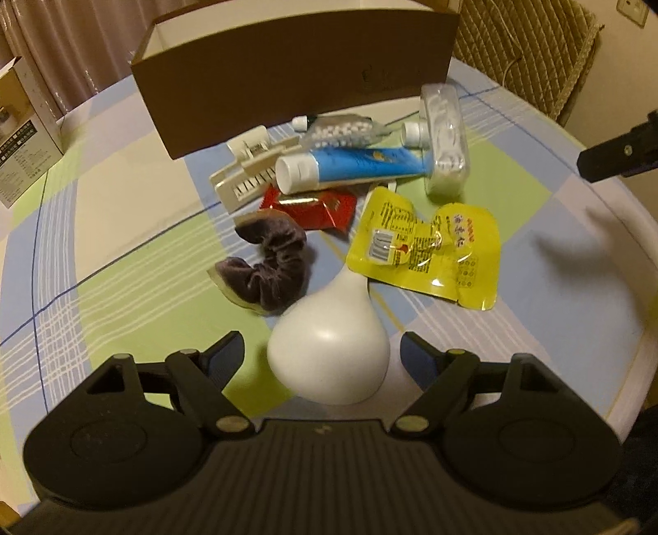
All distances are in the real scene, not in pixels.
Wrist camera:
Please estimate how far pixel (215, 162) lies from pixel (260, 172). Round it.
I'd say 3in.
Pixel (169, 276) or pixel (215, 162), farther from camera?
Pixel (215, 162), I'd say.
Does pixel (293, 161) fall at a range of less than 4in from the camera?
no
